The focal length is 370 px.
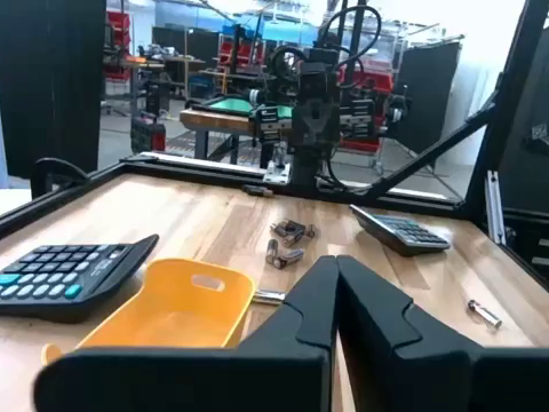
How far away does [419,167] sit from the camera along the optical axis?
0.729 metres

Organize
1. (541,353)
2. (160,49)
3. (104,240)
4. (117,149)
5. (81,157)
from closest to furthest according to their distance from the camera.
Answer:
(541,353) → (104,240) → (81,157) → (117,149) → (160,49)

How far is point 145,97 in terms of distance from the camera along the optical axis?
4.889 meters

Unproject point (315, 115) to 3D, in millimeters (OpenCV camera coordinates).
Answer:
(63, -139, 567)

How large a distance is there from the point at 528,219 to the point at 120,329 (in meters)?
0.791

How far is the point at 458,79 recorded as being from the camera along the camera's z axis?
4006 millimetres

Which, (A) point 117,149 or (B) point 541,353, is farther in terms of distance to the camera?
(A) point 117,149

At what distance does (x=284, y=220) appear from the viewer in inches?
25.16

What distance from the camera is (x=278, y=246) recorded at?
1.805 feet

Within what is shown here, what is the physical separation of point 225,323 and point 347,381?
125mm

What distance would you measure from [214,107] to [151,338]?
1.844 m

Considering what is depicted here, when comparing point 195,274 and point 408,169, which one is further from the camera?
point 408,169

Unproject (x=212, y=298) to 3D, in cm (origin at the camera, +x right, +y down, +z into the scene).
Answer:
(-6.0, 9.0, 36.8)

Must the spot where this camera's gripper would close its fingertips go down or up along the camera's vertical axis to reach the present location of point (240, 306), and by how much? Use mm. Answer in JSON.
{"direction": "down", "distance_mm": 75}

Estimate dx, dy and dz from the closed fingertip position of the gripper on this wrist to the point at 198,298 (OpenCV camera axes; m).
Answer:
(-0.093, 0.071, 0.262)

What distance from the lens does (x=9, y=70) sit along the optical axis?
2646mm

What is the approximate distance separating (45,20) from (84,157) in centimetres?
105.4

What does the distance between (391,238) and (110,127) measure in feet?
16.047

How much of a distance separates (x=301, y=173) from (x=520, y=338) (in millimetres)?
481

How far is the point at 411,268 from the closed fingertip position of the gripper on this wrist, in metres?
0.458

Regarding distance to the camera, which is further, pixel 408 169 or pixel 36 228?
pixel 408 169

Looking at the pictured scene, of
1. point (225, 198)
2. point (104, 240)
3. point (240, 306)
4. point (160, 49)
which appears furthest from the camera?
point (160, 49)

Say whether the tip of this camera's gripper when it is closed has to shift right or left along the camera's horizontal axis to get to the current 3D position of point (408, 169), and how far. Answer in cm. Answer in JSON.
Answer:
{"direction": "right", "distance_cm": 25.4}

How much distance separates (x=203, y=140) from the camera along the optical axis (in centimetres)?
187.6

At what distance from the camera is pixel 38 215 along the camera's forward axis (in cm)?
54.8

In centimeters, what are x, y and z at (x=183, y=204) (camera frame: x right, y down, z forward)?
(-15.7, -0.3, 66.0)

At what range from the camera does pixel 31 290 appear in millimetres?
354
